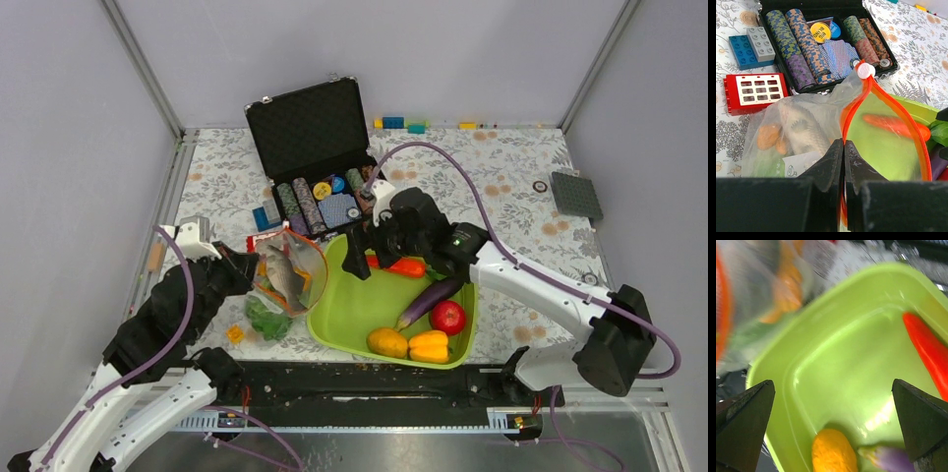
I want the one farther from the camera, the point at (824, 30) or the point at (783, 193).

The point at (824, 30)

Does the point at (912, 198) appear deeper in the image than the point at (722, 147)? Yes or no?

No

Which lies at a shorter distance from the camera: the point at (741, 48) or the point at (928, 118)?

The point at (741, 48)

Straight-line distance, the point at (912, 198) to the point at (783, 193) (m)? A rough figure will do.

Approx. 0.02m

Let me know the depth of the point at (738, 41). In m, please. A rough figure will do.

Approx. 0.40m

Please give distance of the point at (738, 41) from the point at (824, 30). In m, please. A rough figure will do.

Approx. 0.19m

what is distance between the point at (741, 48) and the point at (928, 118)
In m, please. A rough figure will do.

Approx. 0.43m

